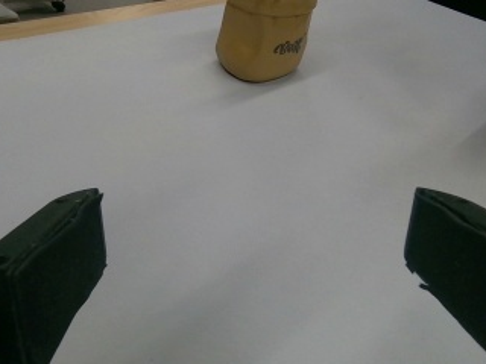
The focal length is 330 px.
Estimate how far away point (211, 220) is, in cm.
19.2
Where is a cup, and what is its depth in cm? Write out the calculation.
Position in the image: (263, 37)
Edges: (217, 41), (306, 41)
Apparent span = 306 - 217 = 89 px
Actual span ≈ 8.0 cm
Depth = focal length · actual span / apparent span = 330 · 8.0 / 89 = 29.7 cm
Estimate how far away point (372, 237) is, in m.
0.19
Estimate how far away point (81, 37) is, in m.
0.34
